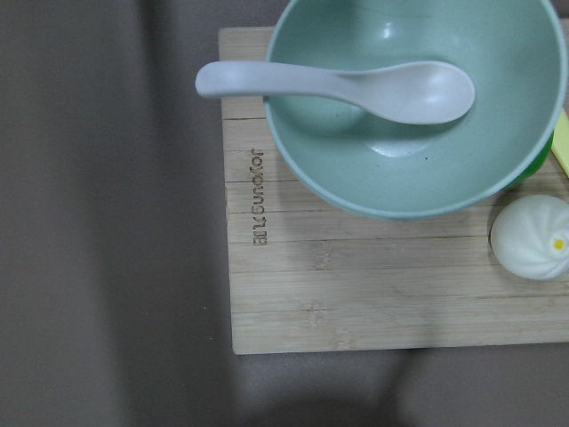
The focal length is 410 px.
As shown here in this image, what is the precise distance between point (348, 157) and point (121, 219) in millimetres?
186

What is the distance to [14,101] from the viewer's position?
12.16 inches

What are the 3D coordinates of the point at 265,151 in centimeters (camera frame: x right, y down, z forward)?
(-1.5, -4.4, 29.7)

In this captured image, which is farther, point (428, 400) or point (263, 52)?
point (428, 400)

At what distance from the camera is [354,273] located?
30.7cm

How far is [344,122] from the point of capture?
24.2 cm

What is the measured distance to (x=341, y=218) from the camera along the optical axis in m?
0.303

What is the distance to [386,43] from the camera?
0.236 metres

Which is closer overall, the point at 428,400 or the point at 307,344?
the point at 307,344

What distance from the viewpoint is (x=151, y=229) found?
31.9 cm

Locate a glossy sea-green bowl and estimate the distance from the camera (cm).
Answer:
(418, 132), 23.7 cm

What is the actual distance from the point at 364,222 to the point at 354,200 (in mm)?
110

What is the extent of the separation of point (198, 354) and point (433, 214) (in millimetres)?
226

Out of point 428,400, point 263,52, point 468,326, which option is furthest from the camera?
point 428,400

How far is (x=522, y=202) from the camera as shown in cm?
28.6

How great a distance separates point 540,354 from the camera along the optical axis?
1.082ft

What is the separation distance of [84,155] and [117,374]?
0.577ft

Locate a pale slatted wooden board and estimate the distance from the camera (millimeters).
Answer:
(356, 294), 308 millimeters

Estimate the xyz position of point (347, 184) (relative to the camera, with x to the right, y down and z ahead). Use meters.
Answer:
(0.033, -0.015, 0.218)
